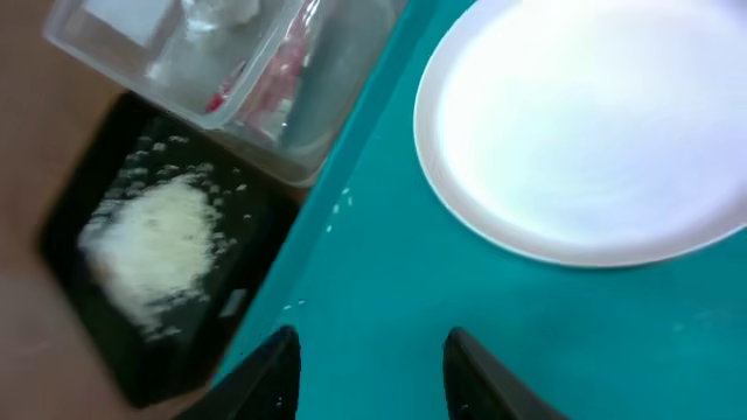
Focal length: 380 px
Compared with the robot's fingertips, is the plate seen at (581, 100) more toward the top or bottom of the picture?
The plate seen at (581, 100) is closer to the top edge than the robot's fingertips.
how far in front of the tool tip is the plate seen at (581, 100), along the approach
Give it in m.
Still 0.151 m.
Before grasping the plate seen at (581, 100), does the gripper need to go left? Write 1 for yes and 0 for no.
0
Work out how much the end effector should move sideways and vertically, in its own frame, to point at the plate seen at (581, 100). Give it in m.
Shift 0.120 m to the right and 0.038 m up.
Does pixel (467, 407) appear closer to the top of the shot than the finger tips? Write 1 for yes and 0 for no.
0.
